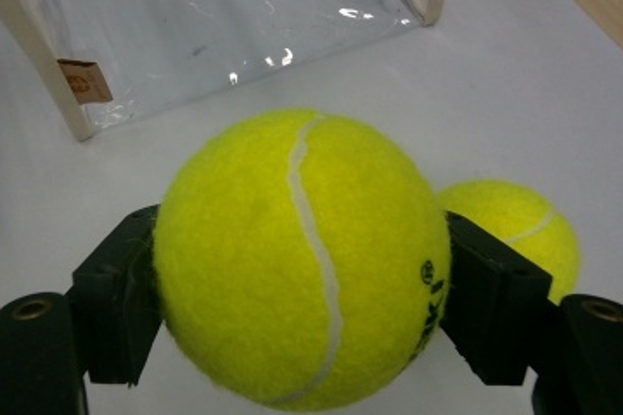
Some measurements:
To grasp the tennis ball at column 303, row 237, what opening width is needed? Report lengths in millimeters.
56 mm

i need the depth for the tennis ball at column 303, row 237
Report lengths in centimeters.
6.2 cm

